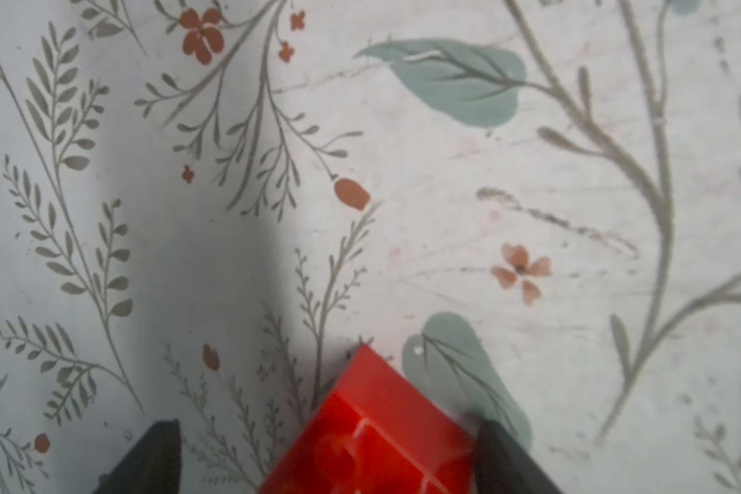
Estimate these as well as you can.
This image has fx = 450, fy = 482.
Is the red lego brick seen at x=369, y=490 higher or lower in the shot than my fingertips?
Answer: The red lego brick seen at x=369, y=490 is lower in the shot.
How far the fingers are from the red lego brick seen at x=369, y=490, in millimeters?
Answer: Distance is 13 mm.
